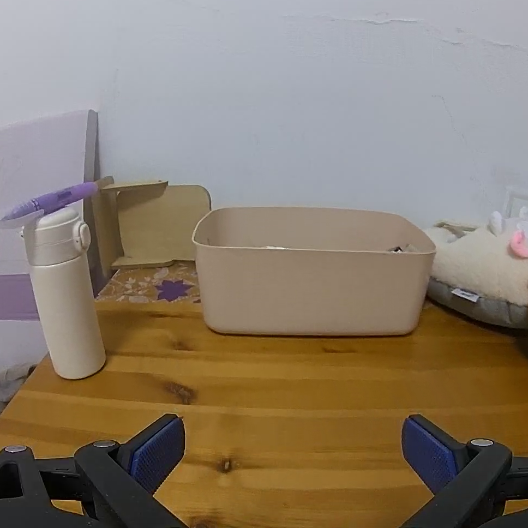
Q1. As a diptych made by cutting this image in two, which panel shows the cream bottle near (x=64, y=299), left or right?
A1. left

Q2. To push the cream bottle near (x=64, y=299) off the nearer of the photo's left and right edges, which side of it do I poke, left or right?
A2. right

